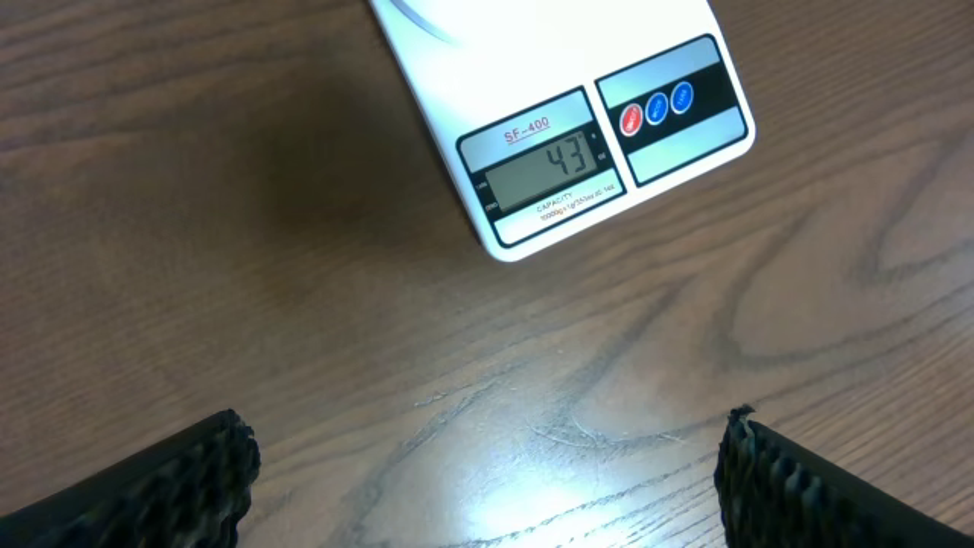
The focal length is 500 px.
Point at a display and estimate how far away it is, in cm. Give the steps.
Location: (556, 165)
Edges: (494, 192), (589, 148)
Apparent span = sqrt((589 - 494)**2 + (192 - 148)**2) = 105 px
Physical span ~ 5.1 cm
Depth = focal length * physical span / apparent span = 500 * 5.1 / 105 = 24.3 cm
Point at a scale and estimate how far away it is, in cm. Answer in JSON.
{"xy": [580, 93], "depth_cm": 23.3}
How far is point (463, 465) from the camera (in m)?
0.236
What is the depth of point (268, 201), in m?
0.233
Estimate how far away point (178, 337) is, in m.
0.225
